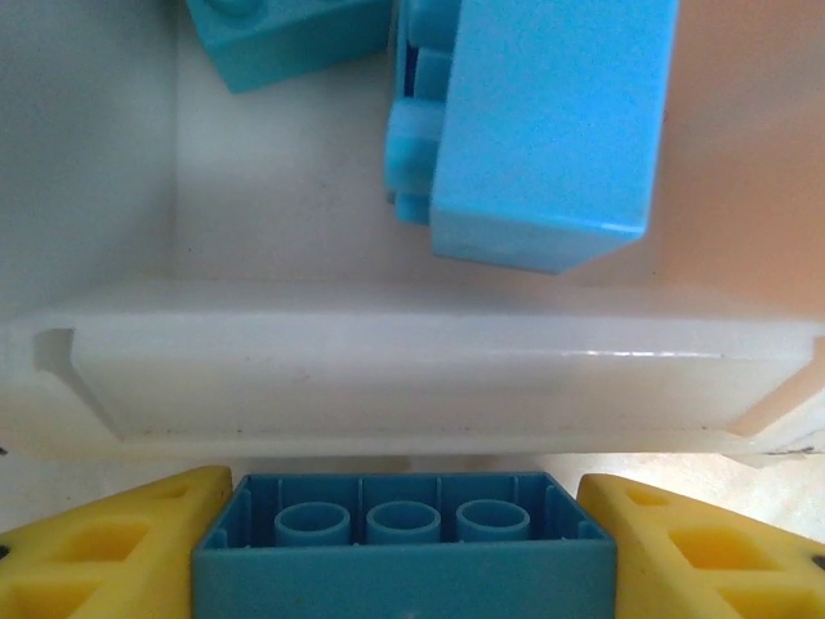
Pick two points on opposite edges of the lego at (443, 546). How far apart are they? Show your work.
True size ≈ 6.2 cm
Edges: (199, 546), (614, 546)
Size in the image = 614 − 199 = 415 px
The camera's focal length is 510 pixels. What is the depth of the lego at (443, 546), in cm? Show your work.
Distance from the camera = focal length × true size ÷ size in the image = 510 × 6.2 ÷ 415 = 7.6 cm
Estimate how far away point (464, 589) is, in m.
0.073
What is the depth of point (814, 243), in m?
0.067
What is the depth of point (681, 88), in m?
0.096
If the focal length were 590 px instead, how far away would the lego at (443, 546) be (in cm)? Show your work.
Distance from the camera = focal length × true size ÷ size in the image = 590 × 6.2 ÷ 415 = 8.8 cm
